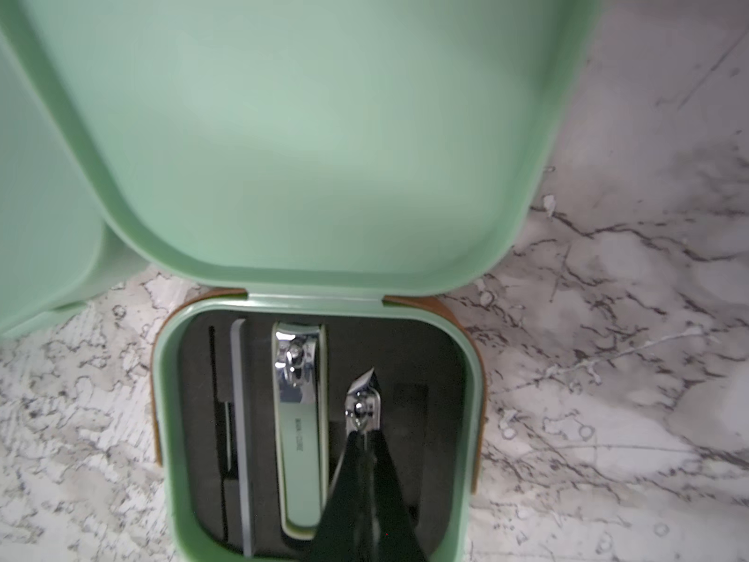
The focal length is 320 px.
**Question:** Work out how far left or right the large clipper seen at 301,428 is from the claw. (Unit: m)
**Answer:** 0.024 metres left

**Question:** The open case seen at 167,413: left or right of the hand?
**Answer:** left

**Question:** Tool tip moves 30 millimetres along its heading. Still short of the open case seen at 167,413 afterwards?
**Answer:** no

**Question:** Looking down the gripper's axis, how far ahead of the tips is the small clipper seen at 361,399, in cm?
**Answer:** 1.5 centimetres

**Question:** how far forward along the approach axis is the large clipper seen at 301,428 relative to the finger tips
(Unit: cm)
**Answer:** 1.3 centimetres

